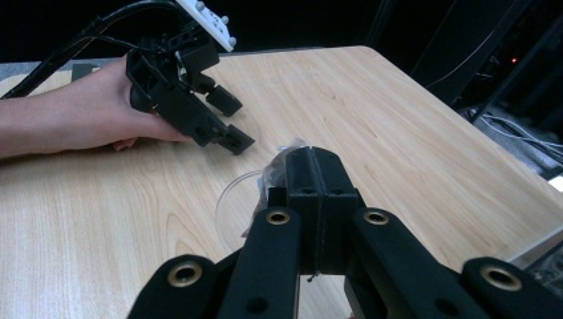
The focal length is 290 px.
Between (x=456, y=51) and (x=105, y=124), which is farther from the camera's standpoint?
(x=456, y=51)

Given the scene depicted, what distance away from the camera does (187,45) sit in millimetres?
238

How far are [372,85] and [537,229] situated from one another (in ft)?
0.97

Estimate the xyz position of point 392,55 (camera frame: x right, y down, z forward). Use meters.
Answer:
(0.554, -0.518, 1.432)

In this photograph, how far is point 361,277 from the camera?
0.07 meters

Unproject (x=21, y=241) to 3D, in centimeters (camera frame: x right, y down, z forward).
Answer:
(-19.7, 6.3, 21.8)

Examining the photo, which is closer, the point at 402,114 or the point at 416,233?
the point at 416,233

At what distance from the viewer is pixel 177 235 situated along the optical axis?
0.24 meters

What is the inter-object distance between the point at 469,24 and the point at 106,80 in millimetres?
1410

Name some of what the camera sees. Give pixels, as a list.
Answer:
- small clear plastic cup (234, 208)
- small crinkly packet (278, 174)

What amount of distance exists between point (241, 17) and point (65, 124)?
866 mm

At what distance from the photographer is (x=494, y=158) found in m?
0.41

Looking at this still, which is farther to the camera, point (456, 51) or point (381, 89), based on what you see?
point (456, 51)

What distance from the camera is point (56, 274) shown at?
20.7 cm

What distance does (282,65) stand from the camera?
1.578 ft

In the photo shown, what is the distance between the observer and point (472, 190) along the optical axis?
35.6cm

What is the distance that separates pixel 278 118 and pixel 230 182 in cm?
12.5

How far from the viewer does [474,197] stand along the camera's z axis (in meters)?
0.35
